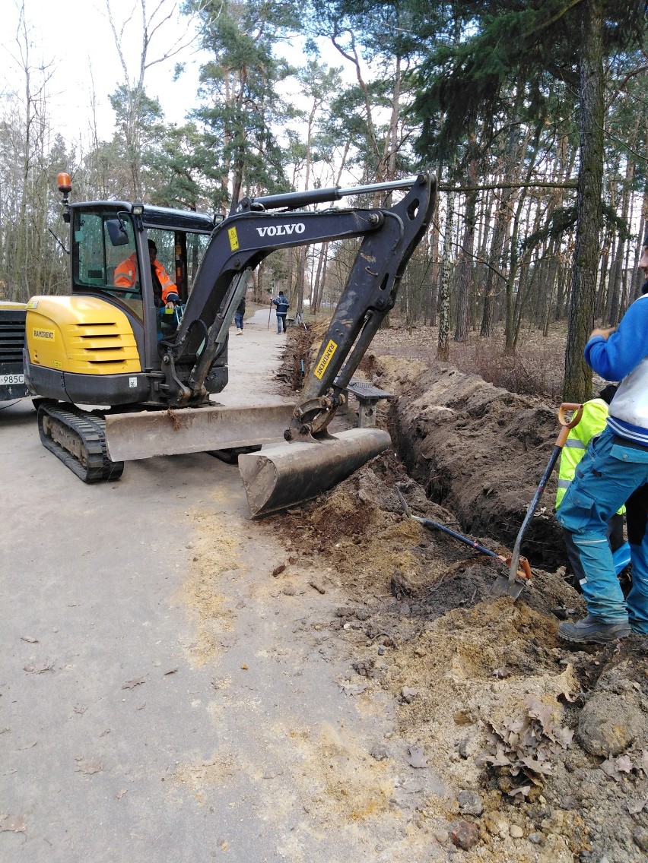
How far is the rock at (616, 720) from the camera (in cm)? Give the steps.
Edge pixels: (577, 724), (647, 724)
Actual span ≈ 28.2 cm
Span in the image = 647 - 577 = 70 px
Focal length ≈ 570 px
Distance = focal length * actual span / span in the image = 570 * 28.2 / 70 = 229.6 cm
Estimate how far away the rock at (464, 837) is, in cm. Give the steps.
Edge pixels: (455, 845), (476, 825)
Actual span ≈ 10.7 cm
Span in the image = sqrt((476 - 455)^2 + (845 - 825)^2) = 29 px
Distance = focal length * actual span / span in the image = 570 * 10.7 / 29 = 210.3 cm
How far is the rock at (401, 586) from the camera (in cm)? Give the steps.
Edge pixels: (395, 569), (409, 596)
Actual span ≈ 20.7 cm
Span in the image = sqrt((409 - 395)^2 + (596 - 569)^2) = 30 px
Distance = focal length * actual span / span in the image = 570 * 20.7 / 30 = 393.3 cm
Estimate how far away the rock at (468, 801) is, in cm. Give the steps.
Edge pixels: (457, 800), (482, 800)
Actual span ≈ 9.9 cm
Span in the image = 482 - 457 = 25 px
Distance = focal length * actual span / span in the image = 570 * 9.9 / 25 = 225.7 cm
